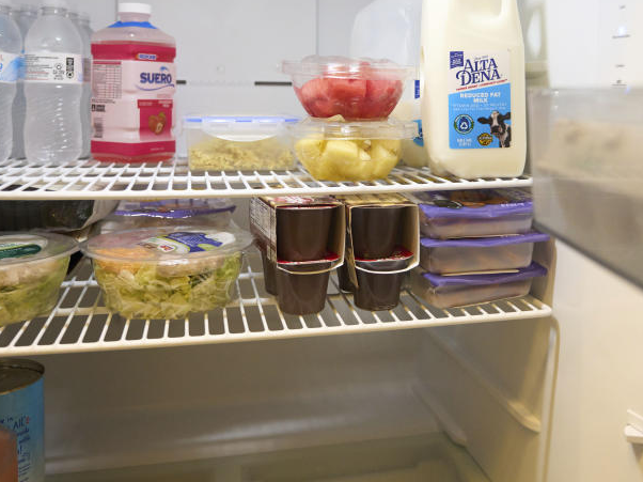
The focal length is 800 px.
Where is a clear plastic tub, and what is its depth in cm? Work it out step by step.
Pixel: (168, 270)
Edge pixels: (95, 275), (240, 264)
Size in pixels = √((240 - 95)² + (275 - 264)²) = 145 px
Physical size ≈ 13.8 cm
Distance from the camera = focal length × physical size / size in pixels = 800 × 13.8 / 145 = 76.1 cm
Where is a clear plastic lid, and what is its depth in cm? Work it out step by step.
Pixel: (167, 245)
Edge pixels: (83, 249), (250, 241)
Size in pixels = √((250 - 83)² + (249 - 241)²) = 167 px
Physical size ≈ 16.4 cm
Distance from the camera = focal length × physical size / size in pixels = 800 × 16.4 / 167 = 78.6 cm
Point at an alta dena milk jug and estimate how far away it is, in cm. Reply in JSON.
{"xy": [473, 66], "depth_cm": 81.2}
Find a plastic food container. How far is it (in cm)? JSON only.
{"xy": [11, 215], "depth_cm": 84.8}
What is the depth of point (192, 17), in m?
1.03
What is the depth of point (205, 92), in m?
1.04
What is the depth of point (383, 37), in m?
0.97
